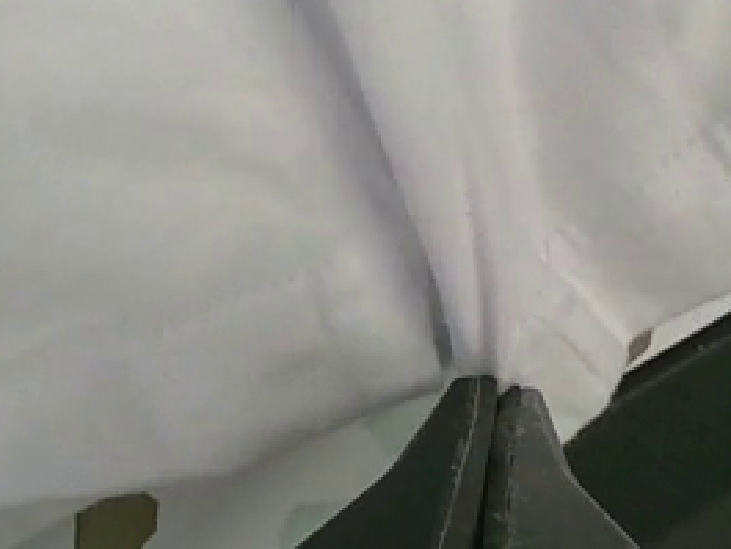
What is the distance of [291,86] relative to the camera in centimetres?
14.8

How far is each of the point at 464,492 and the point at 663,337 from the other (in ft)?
0.32

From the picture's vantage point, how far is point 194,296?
0.507ft

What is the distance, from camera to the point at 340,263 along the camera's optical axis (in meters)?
0.16

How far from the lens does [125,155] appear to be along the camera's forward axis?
0.15 metres

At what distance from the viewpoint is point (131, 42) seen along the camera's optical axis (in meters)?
0.14

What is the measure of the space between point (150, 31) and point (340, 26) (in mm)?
24

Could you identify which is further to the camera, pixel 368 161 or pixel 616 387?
pixel 616 387

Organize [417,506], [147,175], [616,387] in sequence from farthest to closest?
1. [616,387]
2. [147,175]
3. [417,506]

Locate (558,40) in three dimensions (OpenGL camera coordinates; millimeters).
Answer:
(28, 34, -153)

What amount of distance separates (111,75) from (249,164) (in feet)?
0.07

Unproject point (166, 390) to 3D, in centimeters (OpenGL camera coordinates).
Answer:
(-2.7, -1.6, -15.7)

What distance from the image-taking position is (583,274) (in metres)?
0.17

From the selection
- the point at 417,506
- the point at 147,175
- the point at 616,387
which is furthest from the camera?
the point at 616,387

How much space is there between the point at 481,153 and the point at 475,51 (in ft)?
0.05

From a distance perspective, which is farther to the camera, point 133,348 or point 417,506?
point 133,348

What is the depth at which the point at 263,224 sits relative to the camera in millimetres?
154

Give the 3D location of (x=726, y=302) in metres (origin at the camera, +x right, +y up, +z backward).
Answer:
(0.066, -0.005, -0.191)

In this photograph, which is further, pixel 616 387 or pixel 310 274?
pixel 616 387

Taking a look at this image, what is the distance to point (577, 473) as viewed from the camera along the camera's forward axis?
0.19 metres

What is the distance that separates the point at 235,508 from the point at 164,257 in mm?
45

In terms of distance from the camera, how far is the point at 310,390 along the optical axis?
0.16m

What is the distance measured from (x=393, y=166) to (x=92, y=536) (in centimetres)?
7.0
